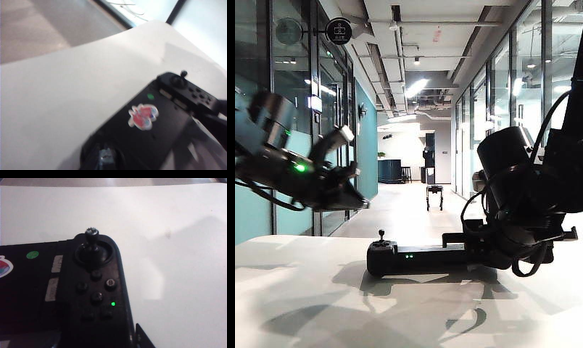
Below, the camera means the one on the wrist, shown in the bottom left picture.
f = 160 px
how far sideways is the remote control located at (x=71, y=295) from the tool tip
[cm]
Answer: 1.7 left
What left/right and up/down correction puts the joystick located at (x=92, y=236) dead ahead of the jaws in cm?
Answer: 0.7 left and 4.1 up
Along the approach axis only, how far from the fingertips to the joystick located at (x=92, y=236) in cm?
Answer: 3.7
